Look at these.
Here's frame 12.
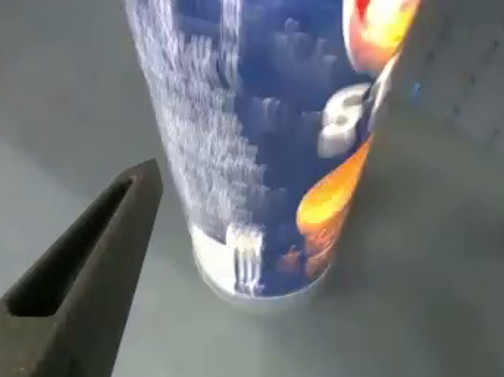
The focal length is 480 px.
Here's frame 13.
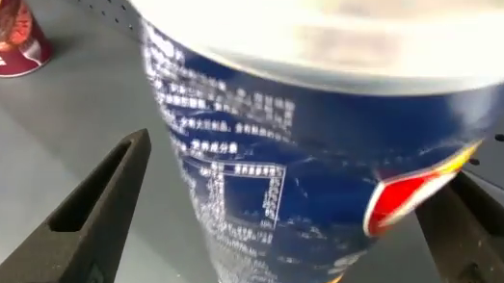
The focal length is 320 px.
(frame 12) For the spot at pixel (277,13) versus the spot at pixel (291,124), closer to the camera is the spot at pixel (277,13).
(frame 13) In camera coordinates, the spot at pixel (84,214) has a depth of 0.082 m.
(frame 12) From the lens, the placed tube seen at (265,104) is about 0.102 m away.
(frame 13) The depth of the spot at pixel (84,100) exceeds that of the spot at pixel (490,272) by 0.236 m.
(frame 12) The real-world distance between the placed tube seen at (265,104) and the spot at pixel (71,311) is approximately 0.053 m.
